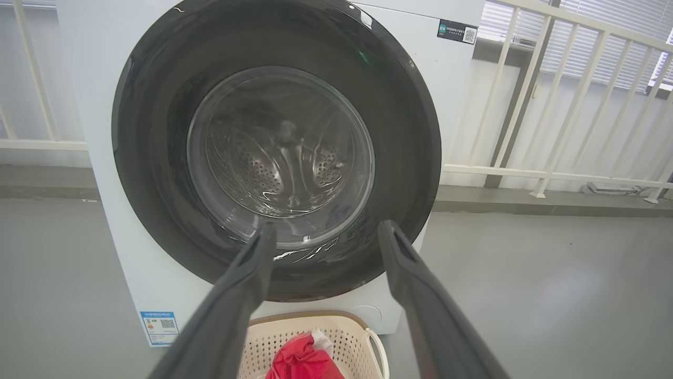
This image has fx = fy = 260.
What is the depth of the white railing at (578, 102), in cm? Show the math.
Actual size: about 83.2 cm
Opposite edges: (557, 179), (601, 22)
Apparent size = sqrt((601 - 557)^2 + (179 - 22)^2) = 163 px
Distance = focal length * actual size / apparent size = 260 * 83.2 / 163 = 132.7 cm
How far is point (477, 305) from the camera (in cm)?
78.7
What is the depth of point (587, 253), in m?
1.08
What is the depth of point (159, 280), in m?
0.48
